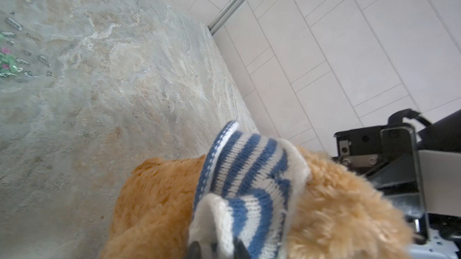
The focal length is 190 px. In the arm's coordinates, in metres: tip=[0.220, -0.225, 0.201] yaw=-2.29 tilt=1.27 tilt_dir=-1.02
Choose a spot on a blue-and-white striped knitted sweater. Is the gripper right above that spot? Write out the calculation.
Blue-and-white striped knitted sweater: pixel (255, 172)
Where the gripper would land: (214, 251)
Error right in the image ≈ -0.003 m
Error up in the image ≈ 0.028 m
Image right, in the arm's axes = (cos(yaw), sin(yaw)) = (cos(-2.29), sin(-2.29)) = (-0.659, -0.752)
Image up, in the arm's axes = (-sin(yaw), cos(yaw)) = (0.752, -0.659)
Move = error right × image right + error up × image up = -0.003 × (-0.659, -0.752) + 0.028 × (0.752, -0.659) = (0.023, -0.016) m
New position = tip + move = (0.220, -0.225) + (0.023, -0.016) = (0.243, -0.241) m
Distance to move = √(0.023² + (-0.016)²) = 0.028 m
Lined up (within 0.02 m)? 0.028 ≥ 0.02, so no
